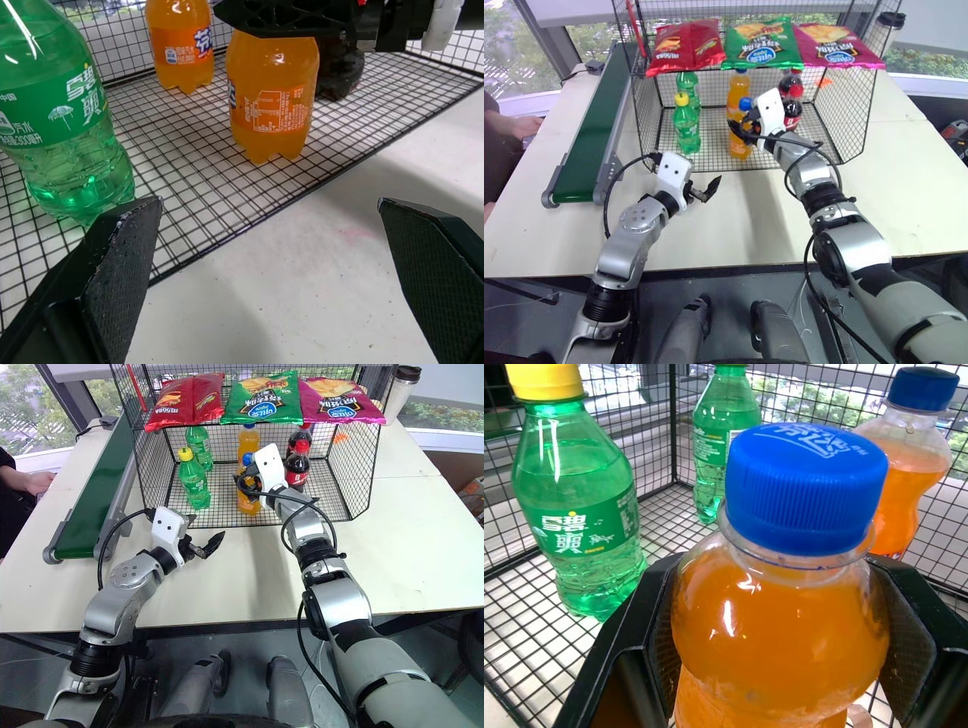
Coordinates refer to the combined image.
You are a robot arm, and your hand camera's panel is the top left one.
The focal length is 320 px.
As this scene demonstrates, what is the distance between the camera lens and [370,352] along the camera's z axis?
5.59 inches

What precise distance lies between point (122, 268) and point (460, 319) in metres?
0.07

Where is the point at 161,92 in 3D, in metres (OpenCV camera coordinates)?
(-0.086, -0.096, 0.339)

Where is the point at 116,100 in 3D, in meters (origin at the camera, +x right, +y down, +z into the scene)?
(-0.130, -0.084, 0.329)

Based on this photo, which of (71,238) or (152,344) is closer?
(152,344)

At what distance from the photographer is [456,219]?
74 mm

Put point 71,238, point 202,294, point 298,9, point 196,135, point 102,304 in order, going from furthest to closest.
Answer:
1. point 196,135
2. point 71,238
3. point 202,294
4. point 298,9
5. point 102,304

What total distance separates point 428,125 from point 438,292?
0.25 m

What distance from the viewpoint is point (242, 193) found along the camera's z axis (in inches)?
8.80

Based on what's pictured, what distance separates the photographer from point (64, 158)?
0.17 metres

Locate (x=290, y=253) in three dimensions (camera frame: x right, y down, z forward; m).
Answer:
(0.028, 0.042, 0.185)

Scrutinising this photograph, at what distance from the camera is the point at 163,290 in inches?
6.66

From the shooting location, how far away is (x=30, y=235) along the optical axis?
20.0cm

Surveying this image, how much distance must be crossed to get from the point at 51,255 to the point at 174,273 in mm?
77

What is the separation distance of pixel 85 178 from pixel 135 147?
93 millimetres

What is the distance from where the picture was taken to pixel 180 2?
0.897 feet

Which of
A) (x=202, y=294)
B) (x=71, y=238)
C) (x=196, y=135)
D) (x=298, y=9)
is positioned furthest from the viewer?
(x=196, y=135)

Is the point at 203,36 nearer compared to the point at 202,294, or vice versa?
the point at 202,294

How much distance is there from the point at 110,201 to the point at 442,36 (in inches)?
7.90

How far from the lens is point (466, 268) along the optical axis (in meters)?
0.06

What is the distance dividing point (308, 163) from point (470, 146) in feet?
0.45

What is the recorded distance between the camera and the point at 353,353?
142 millimetres

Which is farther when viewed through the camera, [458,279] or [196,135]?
[196,135]
